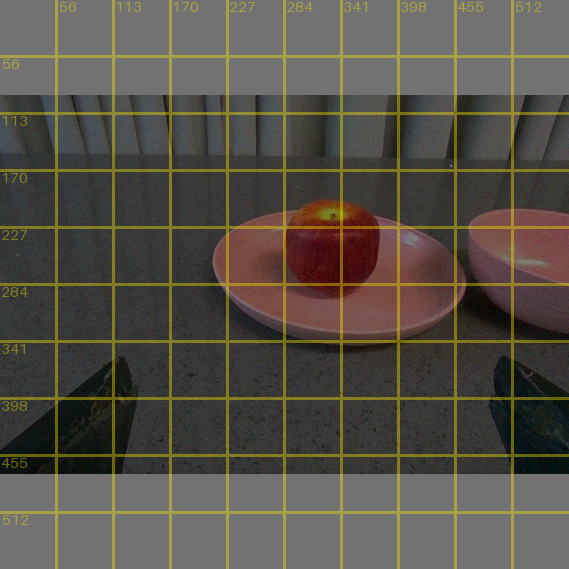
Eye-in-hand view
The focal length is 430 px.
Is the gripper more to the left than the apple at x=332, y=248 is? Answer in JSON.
{"answer": true}
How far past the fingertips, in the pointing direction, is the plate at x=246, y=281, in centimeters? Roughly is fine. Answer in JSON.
{"answer_cm": 22}
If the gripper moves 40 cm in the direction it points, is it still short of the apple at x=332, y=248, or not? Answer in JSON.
{"answer": false}
